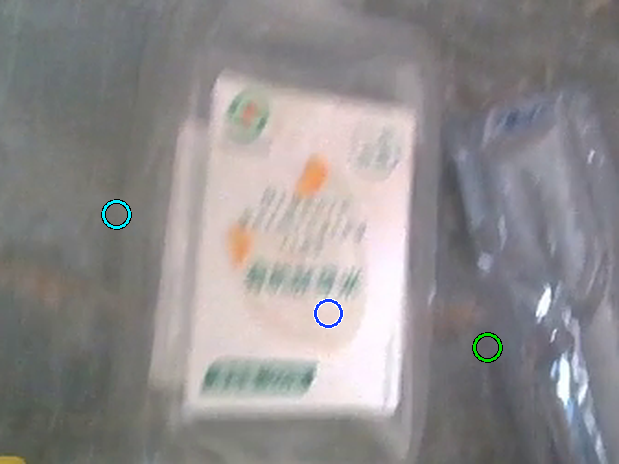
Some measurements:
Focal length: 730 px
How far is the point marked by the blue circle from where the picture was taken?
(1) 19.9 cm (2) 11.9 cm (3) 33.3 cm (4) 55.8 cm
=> 1
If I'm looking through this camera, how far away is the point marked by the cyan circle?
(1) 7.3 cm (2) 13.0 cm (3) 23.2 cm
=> 3
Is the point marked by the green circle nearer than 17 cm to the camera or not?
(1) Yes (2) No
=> 2
